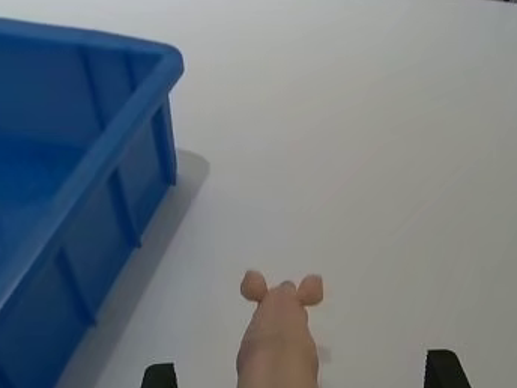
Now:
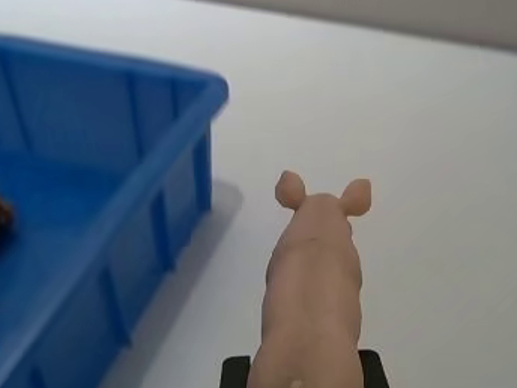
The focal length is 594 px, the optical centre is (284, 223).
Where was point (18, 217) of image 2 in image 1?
out of view
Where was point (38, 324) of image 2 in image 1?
out of view
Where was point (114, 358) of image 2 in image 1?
[82, 337]
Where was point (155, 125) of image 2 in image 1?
[114, 99]
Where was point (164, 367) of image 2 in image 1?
[131, 344]
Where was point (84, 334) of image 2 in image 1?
[45, 319]
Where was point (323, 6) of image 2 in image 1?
out of view
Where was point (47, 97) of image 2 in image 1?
[3, 74]
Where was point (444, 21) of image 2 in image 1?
out of view
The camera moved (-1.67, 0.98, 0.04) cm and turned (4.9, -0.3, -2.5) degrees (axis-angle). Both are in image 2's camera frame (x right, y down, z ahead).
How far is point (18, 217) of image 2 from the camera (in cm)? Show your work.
In image 1: out of view, so can't triangulate
Depth by eye ~ 31.0 cm
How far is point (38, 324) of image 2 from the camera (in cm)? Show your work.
In image 1: out of view, so can't triangulate
Depth by eye ~ 17.7 cm
